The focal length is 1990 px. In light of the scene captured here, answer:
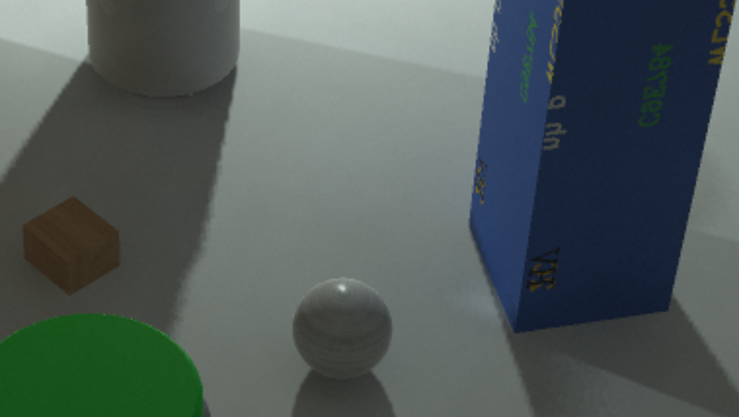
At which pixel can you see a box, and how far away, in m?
(603, 63), 0.731 m

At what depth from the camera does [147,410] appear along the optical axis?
2.112 ft

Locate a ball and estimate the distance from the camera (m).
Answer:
(342, 328), 0.769 m

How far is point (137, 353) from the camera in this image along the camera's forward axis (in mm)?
662

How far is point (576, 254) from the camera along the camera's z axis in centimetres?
79.6

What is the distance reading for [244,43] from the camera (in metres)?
0.954
